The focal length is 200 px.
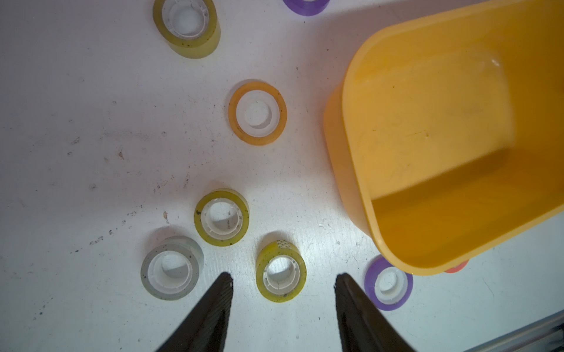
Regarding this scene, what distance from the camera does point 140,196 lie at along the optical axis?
0.578 ft

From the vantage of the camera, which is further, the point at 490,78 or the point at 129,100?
the point at 490,78

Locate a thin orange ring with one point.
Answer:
(257, 112)

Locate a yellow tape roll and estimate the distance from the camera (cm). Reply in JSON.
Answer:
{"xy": [281, 270], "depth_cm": 20.1}

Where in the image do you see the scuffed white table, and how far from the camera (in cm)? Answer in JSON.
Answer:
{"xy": [91, 137], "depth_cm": 16.8}

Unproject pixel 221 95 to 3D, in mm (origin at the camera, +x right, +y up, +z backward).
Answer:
(-56, 68, -182)

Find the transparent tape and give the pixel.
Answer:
(171, 268)

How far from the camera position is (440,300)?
0.753 ft

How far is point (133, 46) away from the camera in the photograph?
169mm

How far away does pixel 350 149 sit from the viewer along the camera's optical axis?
124mm

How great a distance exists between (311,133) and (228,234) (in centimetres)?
12.0

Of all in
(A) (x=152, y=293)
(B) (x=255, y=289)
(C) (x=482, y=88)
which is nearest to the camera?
(A) (x=152, y=293)

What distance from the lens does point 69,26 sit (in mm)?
161

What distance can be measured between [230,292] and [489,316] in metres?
0.33

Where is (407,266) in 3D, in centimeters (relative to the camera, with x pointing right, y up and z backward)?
(8.7, -6.1, -13.7)

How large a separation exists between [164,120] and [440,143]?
0.921ft

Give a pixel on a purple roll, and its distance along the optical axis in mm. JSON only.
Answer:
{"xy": [387, 285], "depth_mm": 219}

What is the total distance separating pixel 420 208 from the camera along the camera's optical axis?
204 millimetres

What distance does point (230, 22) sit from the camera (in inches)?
7.09

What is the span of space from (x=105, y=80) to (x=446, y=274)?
39.3cm

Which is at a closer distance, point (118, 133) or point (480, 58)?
point (118, 133)

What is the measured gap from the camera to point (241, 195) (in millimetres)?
184
